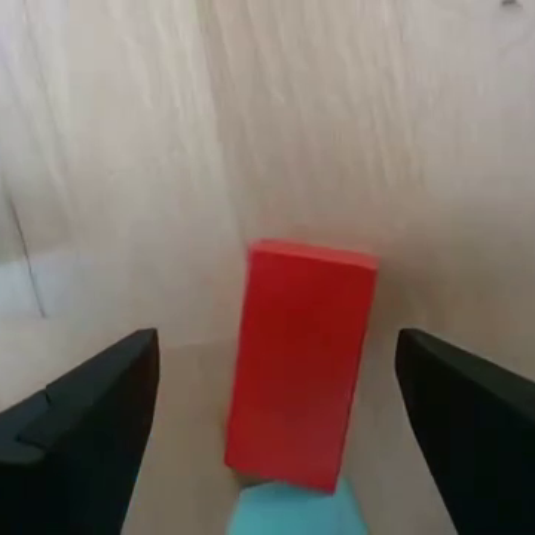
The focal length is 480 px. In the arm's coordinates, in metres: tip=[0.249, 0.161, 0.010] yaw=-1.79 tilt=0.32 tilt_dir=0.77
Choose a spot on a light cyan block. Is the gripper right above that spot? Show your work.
Light cyan block: pixel (290, 511)
Going straight down, the gripper lands at: (285, 336)
Error right in the image ~ 0.001 m
Error up in the image ~ -0.052 m
Image right, in the arm's axes = (cos(yaw), sin(yaw)) = (cos(-1.79), sin(-1.79)) = (-0.217, -0.976)
Image up, in the arm's axes = (-sin(yaw), cos(yaw)) = (0.976, -0.217)
Move = error right * image right + error up * image up = 0.001 * (-0.217, -0.976) + (-0.052) * (0.976, -0.217) = (-0.051, 0.010) m
Goal = tip + move = (0.249, 0.161) + (-0.051, 0.010) = (0.198, 0.171) m
Distance to move = sqrt((-0.051)**2 + 0.010**2) = 0.052 m
Lined up (within 0.02 m)? 0.052 >= 0.02, so no
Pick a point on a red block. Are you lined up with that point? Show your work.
Red block: pixel (299, 364)
Going straight down, the gripper lands at: (285, 336)
Error right in the image ~ 0.004 m
Error up in the image ~ -0.007 m
Image right, in the arm's axes = (cos(yaw), sin(yaw)) = (cos(-1.79), sin(-1.79)) = (-0.217, -0.976)
Image up, in the arm's axes = (-sin(yaw), cos(yaw)) = (0.976, -0.217)
Move = error right * image right + error up * image up = 0.004 * (-0.217, -0.976) + (-0.007) * (0.976, -0.217) = (-0.008, -0.002) m
Goal = tip + move = (0.249, 0.161) + (-0.008, -0.002) = (0.241, 0.159) m
Distance to move = sqrt((-0.008)**2 + (-0.002)**2) = 0.008 m
Lined up (within 0.02 m)? 0.008 < 0.02, so yes
